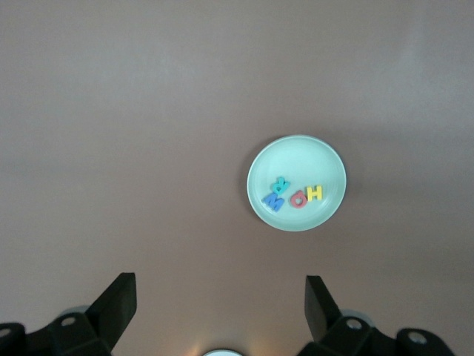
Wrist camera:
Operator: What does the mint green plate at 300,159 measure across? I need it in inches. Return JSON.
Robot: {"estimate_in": 7.9}
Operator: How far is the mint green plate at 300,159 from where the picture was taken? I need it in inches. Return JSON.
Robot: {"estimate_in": 23.1}
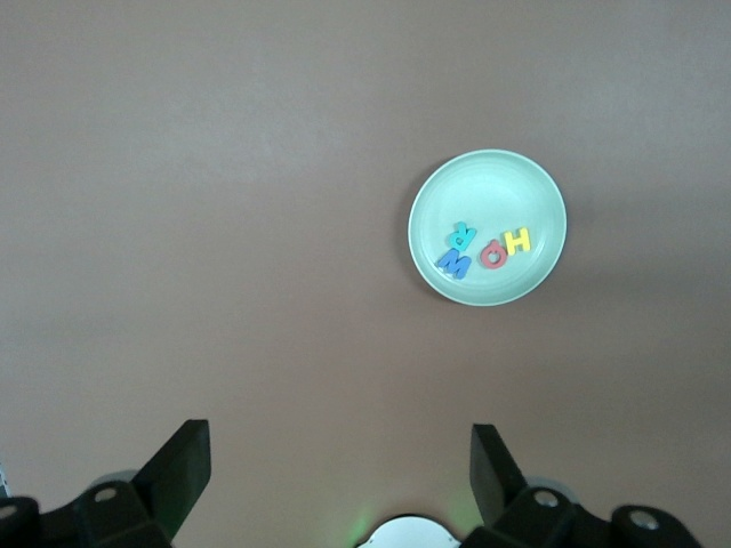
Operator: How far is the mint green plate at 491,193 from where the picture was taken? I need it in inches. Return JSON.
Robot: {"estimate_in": 22.4}
